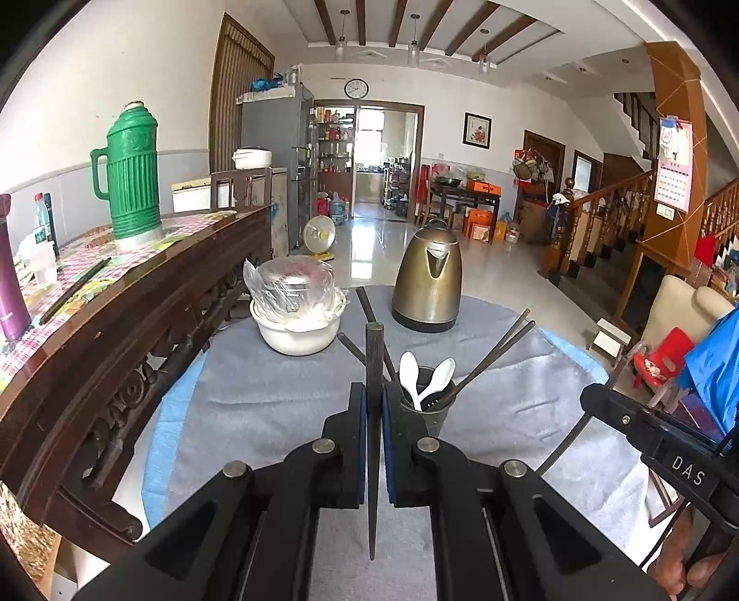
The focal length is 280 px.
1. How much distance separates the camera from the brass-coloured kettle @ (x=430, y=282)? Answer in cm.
56.4 centimetres.
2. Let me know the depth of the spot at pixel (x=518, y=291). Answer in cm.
240.9 centimetres.
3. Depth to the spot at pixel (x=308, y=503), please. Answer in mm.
56 millimetres.
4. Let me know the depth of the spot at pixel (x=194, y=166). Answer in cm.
168.5 centimetres.
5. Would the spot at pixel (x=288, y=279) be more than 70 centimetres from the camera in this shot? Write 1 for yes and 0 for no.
0
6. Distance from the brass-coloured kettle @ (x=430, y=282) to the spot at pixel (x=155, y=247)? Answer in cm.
57.0 centimetres.
